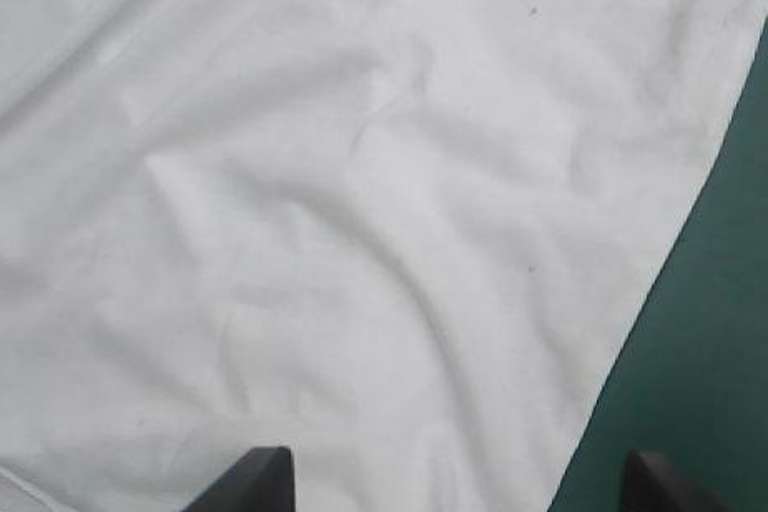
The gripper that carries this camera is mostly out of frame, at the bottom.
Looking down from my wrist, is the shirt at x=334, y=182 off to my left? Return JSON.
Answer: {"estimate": true}
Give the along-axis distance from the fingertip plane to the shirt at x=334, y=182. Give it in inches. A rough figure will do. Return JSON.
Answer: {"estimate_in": 9}
